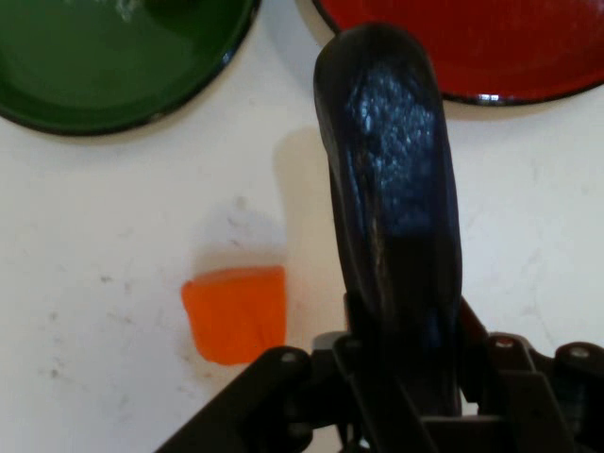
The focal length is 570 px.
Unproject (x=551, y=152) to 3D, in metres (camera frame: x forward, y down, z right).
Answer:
(0.346, -0.044, 0.149)

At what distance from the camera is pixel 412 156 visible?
156 mm

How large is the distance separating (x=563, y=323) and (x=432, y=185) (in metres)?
0.228

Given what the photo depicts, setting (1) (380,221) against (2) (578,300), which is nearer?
(1) (380,221)

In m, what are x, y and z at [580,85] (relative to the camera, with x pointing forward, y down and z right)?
(0.317, -0.077, 0.153)

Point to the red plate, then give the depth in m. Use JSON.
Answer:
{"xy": [471, 47], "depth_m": 0.347}

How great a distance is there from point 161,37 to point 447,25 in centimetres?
18.0

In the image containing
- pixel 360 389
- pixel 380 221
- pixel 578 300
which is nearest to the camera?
pixel 360 389

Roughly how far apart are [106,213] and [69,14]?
13.3cm

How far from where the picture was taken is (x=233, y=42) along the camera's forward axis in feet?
1.141

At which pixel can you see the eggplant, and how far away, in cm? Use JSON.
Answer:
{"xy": [396, 207], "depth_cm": 15.6}

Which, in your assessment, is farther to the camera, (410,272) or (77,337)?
(77,337)

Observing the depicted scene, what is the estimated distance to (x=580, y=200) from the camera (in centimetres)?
34.3

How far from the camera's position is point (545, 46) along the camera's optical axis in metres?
0.340

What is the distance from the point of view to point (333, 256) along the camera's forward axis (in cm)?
35.3

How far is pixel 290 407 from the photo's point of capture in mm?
129

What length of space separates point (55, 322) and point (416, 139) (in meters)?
0.297

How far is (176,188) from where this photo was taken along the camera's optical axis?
36.6cm

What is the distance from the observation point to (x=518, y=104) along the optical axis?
32.2 centimetres
